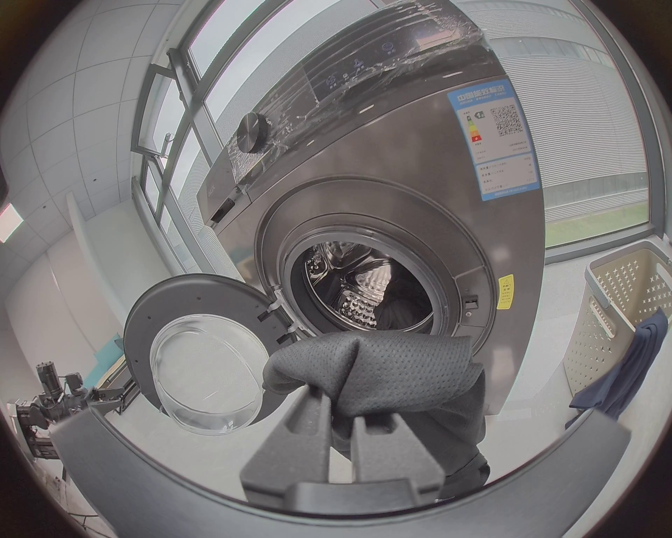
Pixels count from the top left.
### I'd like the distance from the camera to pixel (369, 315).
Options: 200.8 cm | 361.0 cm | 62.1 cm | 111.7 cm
62.1 cm

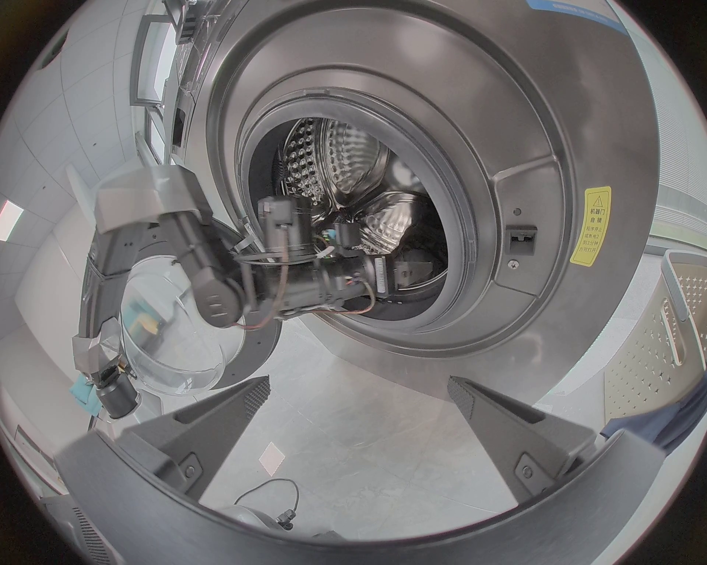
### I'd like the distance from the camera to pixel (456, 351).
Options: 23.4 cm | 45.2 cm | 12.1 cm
23.4 cm

